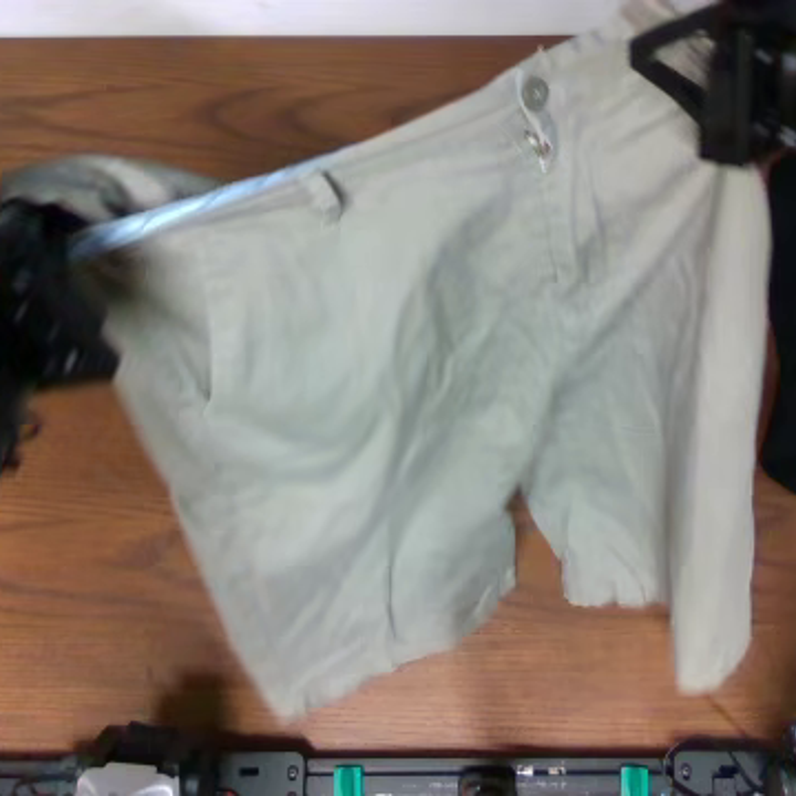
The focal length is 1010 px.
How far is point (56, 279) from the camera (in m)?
0.39
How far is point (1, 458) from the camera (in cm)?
39.0
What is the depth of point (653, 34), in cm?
51.7
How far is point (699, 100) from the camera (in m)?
0.50
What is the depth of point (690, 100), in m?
0.51
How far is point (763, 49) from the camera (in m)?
0.44
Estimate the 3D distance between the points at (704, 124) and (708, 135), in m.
0.005
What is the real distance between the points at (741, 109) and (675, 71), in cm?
8.4
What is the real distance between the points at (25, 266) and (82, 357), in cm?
4.8
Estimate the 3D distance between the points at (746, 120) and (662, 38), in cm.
9.2
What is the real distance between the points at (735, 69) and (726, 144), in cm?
3.4
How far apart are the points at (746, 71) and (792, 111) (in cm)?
3.3
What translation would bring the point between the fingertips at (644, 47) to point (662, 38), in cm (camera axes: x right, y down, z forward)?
0.5, 0.3, -2.1
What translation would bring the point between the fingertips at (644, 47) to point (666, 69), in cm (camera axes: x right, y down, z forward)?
0.8, 1.7, -1.5
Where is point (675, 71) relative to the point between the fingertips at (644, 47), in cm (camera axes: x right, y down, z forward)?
1.2, 1.9, -1.8
